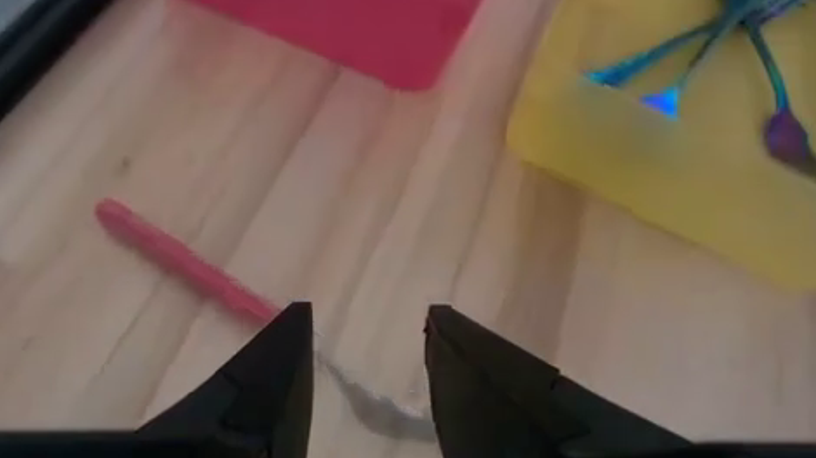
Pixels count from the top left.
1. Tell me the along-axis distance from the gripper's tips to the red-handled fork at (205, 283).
approximately 4.5 inches
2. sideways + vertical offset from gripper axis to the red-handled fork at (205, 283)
2.4 inches left; 1.6 inches down
